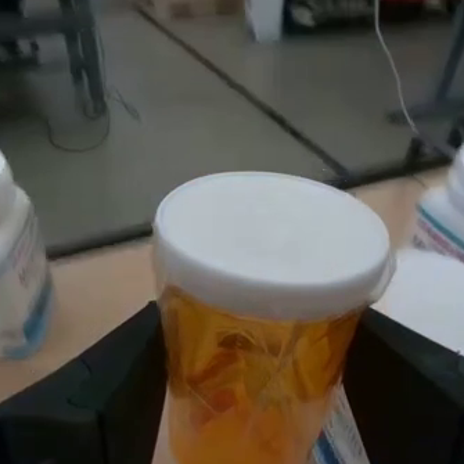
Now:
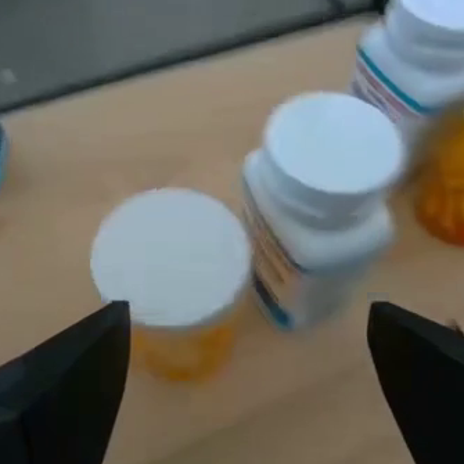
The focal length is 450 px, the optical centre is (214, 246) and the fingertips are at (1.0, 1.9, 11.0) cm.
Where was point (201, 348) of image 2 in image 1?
out of view
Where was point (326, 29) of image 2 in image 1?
[360, 192]
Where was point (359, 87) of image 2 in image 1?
[423, 245]
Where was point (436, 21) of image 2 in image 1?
out of view
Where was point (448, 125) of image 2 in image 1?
out of view
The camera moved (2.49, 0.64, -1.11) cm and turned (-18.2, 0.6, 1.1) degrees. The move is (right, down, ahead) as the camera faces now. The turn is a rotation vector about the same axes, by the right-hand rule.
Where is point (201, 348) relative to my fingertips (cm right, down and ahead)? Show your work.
Match in image 1: out of view, so can't triangulate
Depth ≈ 13.9 cm
Right of the camera = (x − centre x) × depth / focal length = (201 − 214) × 13.9 / 450 = -0.4 cm
Down from the camera = (y − centre y) × depth / focal length = (348 − 246) × 13.9 / 450 = 3.2 cm
Offset = (right, down, depth) − fingertips = (-0.4, 3.2, 13.9) − (1.0, 1.9, 11.0) = (-1.4, 1.3, 2.9) cm
Is that point where the fingertips would close? no
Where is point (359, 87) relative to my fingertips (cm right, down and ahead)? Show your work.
Match in image 1: (423, 245)
Lens distortion: small
Without the rotation = (423, 245) rotated by (18.2, -0.6, -1.1) degrees = (427, 93)
Shift in x = 427 − 359 = 68 px
Pixels from centre = 427 − 214 = 213 px
Depth = (focal length × move right − pixels from centre × move ahead) / shift = (450 × 2.49 − 213 × (-1.11)) / 68 = (1120.5 − (-236.43)) / 68 = 1356.93 / 68 = 20.0 cm
Right of the camera = (x − centre x) × depth / focal length = (359 − 214) × 20.0 / 450 = 6.4 cm
Down from the camera = (y − centre y) × depth / focal length = (87 − 246) × 20.0 / 450 = -7.1 cm
Offset = (right, down, depth) − fingertips = (6.4, -7.1, 20.0) − (1.0, 1.9, 11.0) = (5.4, -9.0, 9.0) cm
Is that point where the fingertips would close? no
